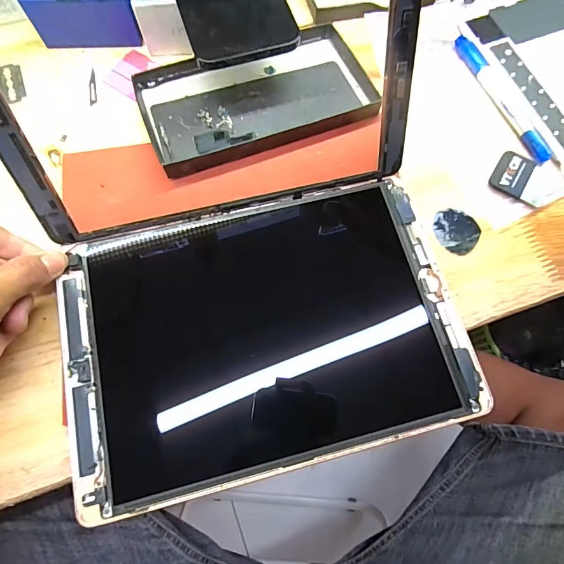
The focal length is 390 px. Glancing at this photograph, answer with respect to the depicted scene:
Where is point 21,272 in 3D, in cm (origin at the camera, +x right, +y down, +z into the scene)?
(-14.7, -0.6, 21.8)

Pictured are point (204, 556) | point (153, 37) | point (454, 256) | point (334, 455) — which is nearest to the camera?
point (334, 455)

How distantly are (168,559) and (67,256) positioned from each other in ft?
1.022

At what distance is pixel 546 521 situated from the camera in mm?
367

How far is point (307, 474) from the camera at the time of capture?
0.874m

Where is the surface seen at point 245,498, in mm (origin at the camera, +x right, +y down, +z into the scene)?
(-81, 480, 856)

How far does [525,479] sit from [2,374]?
0.476m

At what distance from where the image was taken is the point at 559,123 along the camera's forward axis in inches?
12.18

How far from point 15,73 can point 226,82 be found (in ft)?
0.573

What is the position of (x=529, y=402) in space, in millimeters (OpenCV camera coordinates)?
(300, 146, 466)

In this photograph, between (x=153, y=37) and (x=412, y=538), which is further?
(x=412, y=538)

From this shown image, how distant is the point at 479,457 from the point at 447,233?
0.961ft

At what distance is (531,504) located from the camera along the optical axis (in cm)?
38.0

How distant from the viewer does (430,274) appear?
267mm

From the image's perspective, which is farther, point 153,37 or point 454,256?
point 153,37

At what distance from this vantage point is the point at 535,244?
28.6cm

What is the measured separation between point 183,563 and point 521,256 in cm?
41.4

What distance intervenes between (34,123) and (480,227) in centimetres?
35.2

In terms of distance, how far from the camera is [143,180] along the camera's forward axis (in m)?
0.292

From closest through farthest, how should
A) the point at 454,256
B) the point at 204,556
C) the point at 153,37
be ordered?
1. the point at 454,256
2. the point at 153,37
3. the point at 204,556

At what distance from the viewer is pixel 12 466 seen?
0.231 meters

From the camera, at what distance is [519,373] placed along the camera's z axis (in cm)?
49.9

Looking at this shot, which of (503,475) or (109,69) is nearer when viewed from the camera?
(109,69)
